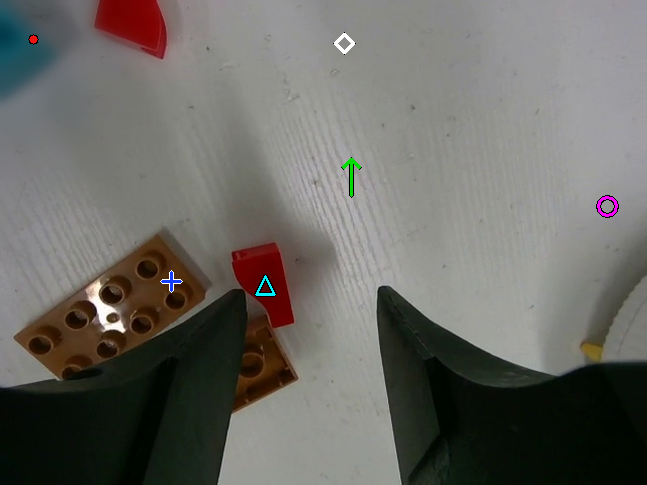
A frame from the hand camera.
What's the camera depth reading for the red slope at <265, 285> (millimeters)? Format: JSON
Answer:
{"value_mm": 159}
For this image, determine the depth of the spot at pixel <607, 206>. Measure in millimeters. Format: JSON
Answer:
{"value_mm": 208}
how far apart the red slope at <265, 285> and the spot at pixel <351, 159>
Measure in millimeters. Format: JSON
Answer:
{"value_mm": 64}
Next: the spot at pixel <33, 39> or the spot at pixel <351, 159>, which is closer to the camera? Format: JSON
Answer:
{"value": "spot at pixel <33, 39>"}
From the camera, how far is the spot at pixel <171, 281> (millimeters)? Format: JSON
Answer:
{"value_mm": 155}
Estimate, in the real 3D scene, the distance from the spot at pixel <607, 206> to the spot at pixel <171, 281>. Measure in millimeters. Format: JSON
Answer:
{"value_mm": 217}
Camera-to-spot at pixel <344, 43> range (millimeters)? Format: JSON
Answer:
{"value_mm": 158}
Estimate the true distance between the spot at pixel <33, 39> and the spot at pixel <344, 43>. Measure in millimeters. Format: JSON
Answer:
{"value_mm": 104}
